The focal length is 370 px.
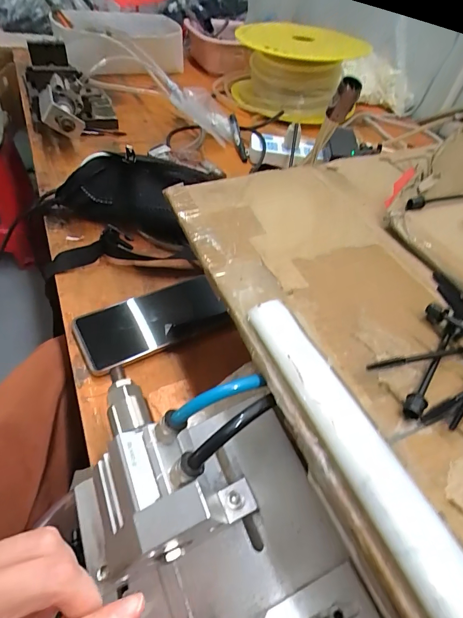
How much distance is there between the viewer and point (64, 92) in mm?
646

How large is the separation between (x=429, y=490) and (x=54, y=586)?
173 millimetres

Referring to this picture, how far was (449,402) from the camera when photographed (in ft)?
0.68

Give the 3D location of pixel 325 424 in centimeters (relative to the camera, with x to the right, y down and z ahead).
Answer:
(4.7, 5.7, 18.2)

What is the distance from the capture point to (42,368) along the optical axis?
1.401ft

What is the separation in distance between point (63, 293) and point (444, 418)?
38.2cm

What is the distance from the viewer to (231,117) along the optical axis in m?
0.71

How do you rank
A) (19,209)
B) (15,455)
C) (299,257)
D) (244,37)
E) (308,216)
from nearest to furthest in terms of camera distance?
(299,257)
(308,216)
(15,455)
(244,37)
(19,209)

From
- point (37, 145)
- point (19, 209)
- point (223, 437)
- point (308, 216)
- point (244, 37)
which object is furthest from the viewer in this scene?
point (19, 209)

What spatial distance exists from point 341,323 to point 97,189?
0.39 metres

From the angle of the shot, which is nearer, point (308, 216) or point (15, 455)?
point (308, 216)

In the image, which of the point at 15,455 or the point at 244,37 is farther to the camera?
the point at 244,37

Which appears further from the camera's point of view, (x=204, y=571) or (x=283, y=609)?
(x=204, y=571)

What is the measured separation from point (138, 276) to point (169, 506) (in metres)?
0.31

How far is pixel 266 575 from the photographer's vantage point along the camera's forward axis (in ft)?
0.73

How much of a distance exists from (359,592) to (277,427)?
10.7cm

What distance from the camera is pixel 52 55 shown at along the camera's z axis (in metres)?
0.74

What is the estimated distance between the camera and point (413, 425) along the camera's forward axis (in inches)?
7.86

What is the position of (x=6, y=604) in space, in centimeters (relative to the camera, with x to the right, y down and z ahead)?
(-9.0, 11.8, 14.7)

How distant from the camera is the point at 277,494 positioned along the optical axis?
0.817ft

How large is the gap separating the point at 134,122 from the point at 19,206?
33.31 inches

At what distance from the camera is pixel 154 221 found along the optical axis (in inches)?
19.15

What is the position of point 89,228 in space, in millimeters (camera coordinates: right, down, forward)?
(-196, -111, 505)
